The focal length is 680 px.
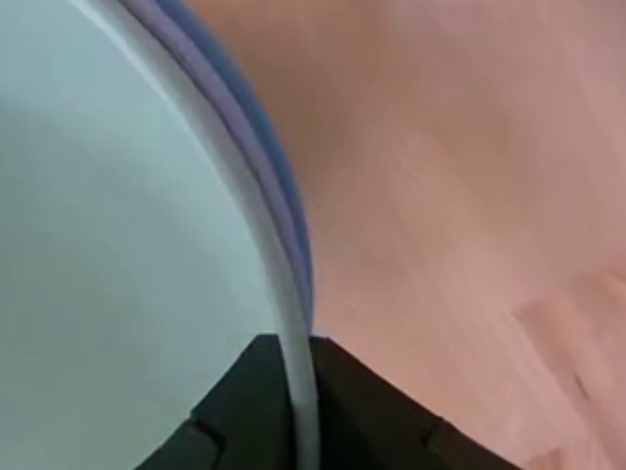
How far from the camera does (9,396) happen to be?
4.95 inches

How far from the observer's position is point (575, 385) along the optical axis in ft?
0.693

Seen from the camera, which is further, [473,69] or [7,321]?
[473,69]

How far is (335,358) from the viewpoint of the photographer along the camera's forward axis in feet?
0.314

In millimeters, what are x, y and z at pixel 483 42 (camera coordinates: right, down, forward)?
(43, -50, 181)

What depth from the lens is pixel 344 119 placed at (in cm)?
18.8

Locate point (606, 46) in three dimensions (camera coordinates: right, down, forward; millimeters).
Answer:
(73, -48, 181)

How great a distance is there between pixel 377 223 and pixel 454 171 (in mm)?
25

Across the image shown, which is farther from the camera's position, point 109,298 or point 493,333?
point 493,333

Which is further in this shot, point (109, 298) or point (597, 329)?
point (597, 329)

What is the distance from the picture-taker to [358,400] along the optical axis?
0.081 m

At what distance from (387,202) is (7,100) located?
11.4 centimetres

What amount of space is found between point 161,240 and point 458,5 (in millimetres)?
110

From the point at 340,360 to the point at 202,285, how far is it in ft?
0.092

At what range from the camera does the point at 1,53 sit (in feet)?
0.337

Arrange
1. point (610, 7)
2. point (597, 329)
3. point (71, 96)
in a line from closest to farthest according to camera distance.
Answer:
point (71, 96) < point (610, 7) < point (597, 329)

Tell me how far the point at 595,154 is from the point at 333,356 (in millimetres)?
123

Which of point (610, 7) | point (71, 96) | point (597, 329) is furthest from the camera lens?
point (597, 329)

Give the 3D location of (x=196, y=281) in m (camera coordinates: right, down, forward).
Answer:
(-0.019, 0.008, 0.110)

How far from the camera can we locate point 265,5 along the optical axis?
18.0 cm

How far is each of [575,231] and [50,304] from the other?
0.469 feet

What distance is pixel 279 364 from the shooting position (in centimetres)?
9.0

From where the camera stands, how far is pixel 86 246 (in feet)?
0.380
